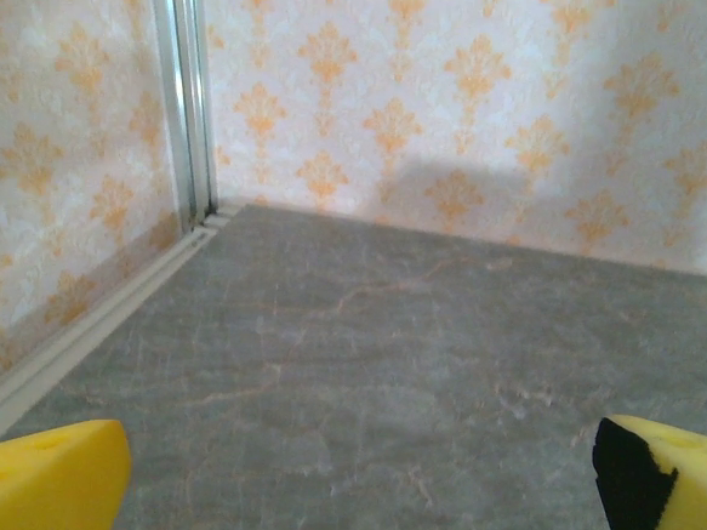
What is the distance between the camera and the spot at pixel column 502, row 137? Report lengths in inches. Round it. 18
camera-to-spot at pixel column 129, row 189 minus camera-to-spot at pixel column 95, row 33? Report lengths in inches. Round it. 3
distance camera the spot at pixel column 334, row 284
Report lengths in inches. Round it. 16
Which of the spot at pixel column 131, row 517 and the spot at pixel column 425, row 319 is at the greater distance from the camera? spot at pixel column 425, row 319
